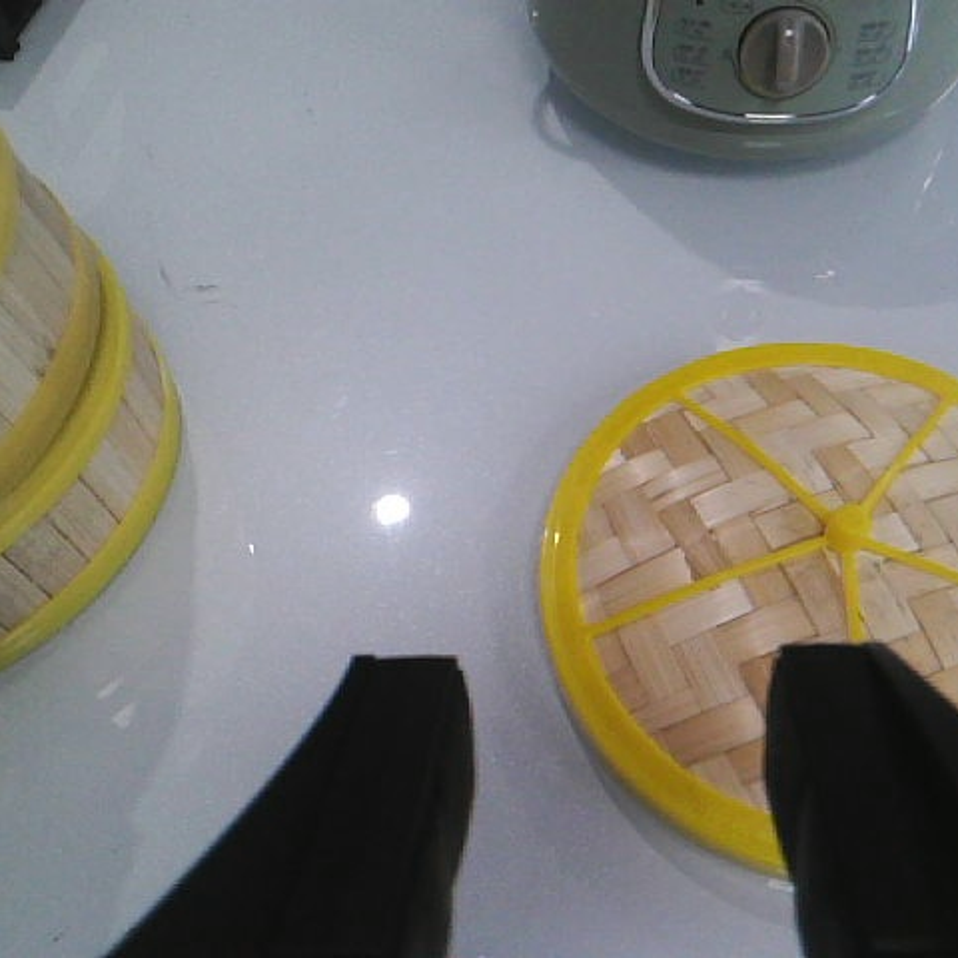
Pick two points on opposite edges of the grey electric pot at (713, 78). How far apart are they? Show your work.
Physical size ≈ 19.6 cm
Edge pixels: (563, 79), (955, 79)
Size in pixels = 955 − 563 = 392 px
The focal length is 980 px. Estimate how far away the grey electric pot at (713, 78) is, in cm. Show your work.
Depth = focal length × physical size ÷ size in pixels = 980 × 19.6 ÷ 392 = 49.0 cm
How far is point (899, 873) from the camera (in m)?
0.078
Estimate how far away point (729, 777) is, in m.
0.325
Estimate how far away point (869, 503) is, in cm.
36.1
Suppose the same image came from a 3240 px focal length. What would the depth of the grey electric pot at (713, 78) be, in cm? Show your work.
Depth = focal length × physical size ÷ size in pixels = 3240 × 19.6 ÷ 392 = 162.0 cm
